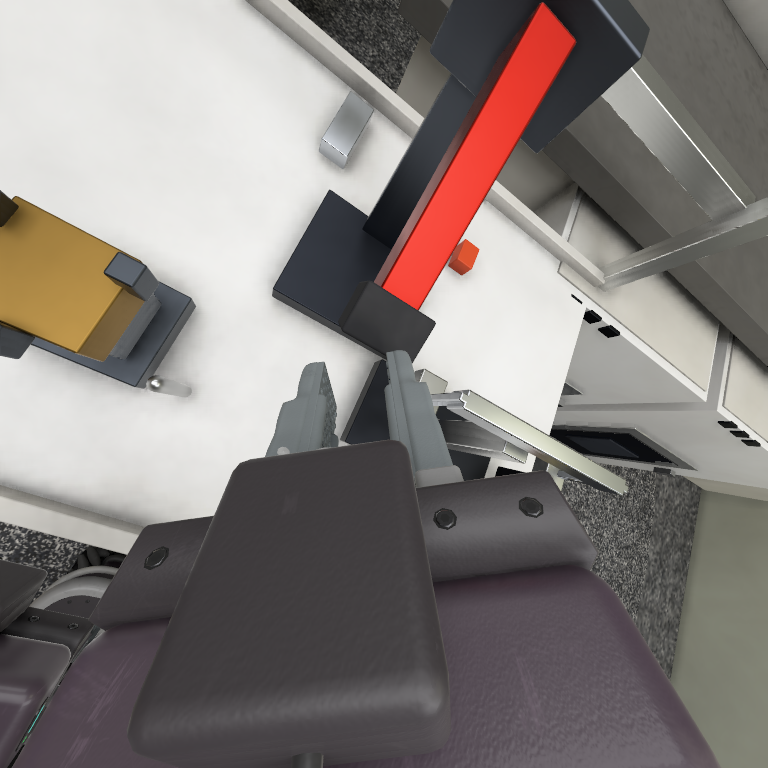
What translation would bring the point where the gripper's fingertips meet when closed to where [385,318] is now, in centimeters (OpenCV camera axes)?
(1.3, -3.3, 0.9)

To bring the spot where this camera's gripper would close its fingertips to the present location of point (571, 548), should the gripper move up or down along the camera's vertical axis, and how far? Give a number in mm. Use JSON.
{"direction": "down", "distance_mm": 32}

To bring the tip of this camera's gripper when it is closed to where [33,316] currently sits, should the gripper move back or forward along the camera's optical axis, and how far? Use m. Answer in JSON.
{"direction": "forward", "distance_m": 0.064}

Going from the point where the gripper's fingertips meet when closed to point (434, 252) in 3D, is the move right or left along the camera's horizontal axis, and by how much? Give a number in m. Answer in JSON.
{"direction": "right", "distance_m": 0.039}

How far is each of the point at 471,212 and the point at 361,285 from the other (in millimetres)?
71

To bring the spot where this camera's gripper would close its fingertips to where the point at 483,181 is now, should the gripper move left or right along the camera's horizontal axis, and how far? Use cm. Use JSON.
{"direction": "right", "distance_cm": 6.4}

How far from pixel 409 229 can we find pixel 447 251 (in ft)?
0.083

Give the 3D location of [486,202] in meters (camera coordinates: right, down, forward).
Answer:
(0.179, -0.317, 0.554)

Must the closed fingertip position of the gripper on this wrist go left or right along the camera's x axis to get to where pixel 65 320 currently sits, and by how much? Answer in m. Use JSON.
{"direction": "left", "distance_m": 0.217}

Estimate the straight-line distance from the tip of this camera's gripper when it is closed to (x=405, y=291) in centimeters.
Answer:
5.8

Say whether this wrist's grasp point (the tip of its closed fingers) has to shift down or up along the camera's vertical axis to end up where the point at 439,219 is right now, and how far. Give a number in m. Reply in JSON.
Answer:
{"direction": "up", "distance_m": 0.086}

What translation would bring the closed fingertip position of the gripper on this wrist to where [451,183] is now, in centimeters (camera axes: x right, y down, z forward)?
(4.7, -10.3, 0.8)

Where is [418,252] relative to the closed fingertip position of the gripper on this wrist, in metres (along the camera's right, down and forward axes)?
(0.031, -0.070, 0.015)

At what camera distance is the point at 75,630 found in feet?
0.550

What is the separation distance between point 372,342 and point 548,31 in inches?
6.79

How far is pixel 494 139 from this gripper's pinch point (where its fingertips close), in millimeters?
142

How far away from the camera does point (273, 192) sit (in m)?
0.419

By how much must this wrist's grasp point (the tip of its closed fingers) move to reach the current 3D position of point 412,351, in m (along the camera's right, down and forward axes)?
(0.028, -0.016, 0.017)

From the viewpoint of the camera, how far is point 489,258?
54.7cm

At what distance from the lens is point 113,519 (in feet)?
1.072
